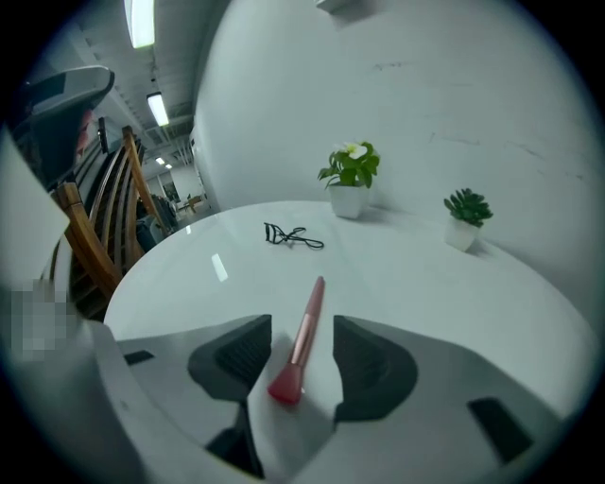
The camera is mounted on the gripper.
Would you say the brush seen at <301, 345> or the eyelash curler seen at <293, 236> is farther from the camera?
the eyelash curler

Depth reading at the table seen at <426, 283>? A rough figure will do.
Approximately 13 centimetres.

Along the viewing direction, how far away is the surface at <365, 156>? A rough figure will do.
Maybe 21 centimetres.

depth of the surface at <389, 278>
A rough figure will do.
Roughly 15 centimetres.

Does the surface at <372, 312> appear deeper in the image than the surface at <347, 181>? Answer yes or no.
No.

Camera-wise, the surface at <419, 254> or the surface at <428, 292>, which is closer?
The surface at <428, 292>, I think.

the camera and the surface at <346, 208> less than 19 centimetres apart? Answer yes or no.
No.

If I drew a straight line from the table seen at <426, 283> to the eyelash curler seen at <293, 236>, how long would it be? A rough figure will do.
Around 21 centimetres.

